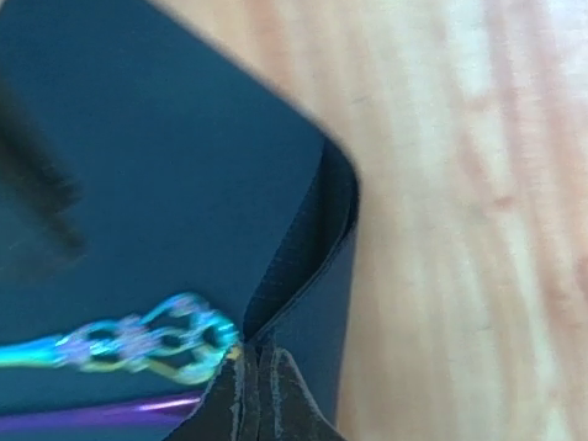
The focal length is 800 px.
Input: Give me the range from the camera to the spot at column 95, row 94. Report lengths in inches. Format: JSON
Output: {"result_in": 9.2}
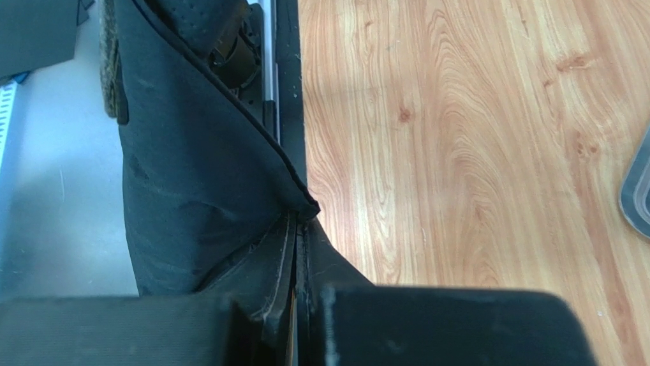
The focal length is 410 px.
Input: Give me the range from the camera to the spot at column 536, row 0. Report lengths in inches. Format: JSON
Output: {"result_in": 17.8}
